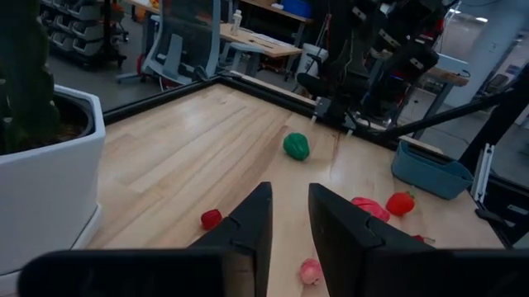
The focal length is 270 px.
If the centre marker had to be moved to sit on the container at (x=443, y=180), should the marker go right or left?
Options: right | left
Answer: right
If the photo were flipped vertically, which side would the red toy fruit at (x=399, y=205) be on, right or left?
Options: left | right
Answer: right
